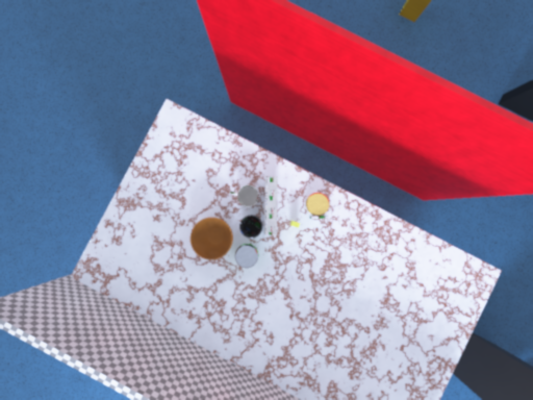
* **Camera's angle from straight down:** 2°
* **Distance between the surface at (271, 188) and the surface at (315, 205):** 7 inches
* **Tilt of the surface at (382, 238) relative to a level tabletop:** 0°
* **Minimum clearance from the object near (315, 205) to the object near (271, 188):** 4 inches
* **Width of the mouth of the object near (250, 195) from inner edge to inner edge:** 3 inches
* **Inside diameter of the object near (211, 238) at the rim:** 5 inches
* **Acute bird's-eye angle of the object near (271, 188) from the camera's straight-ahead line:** 3°
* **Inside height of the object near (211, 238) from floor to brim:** 3 inches
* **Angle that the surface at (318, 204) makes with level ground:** 0°
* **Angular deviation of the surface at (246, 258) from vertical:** 90°
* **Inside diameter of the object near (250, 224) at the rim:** 3 inches
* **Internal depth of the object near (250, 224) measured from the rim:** 4 inches
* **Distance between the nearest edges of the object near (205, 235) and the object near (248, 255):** 1 inch
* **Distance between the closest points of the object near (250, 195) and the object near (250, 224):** 1 inch
